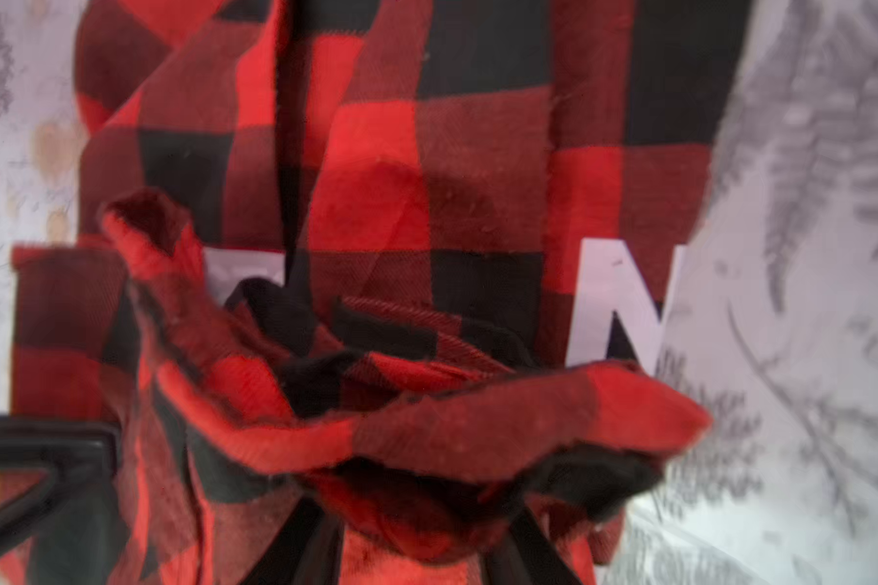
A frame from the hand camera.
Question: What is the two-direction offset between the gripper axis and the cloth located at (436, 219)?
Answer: 1.0 cm right and 5.8 cm up.

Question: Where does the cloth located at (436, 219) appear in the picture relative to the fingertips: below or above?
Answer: Above.

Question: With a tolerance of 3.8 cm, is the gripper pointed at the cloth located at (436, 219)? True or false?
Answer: False.

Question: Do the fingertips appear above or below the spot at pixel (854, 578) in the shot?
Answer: Above.

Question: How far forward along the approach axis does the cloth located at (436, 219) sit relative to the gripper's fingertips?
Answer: 4.1 cm forward.

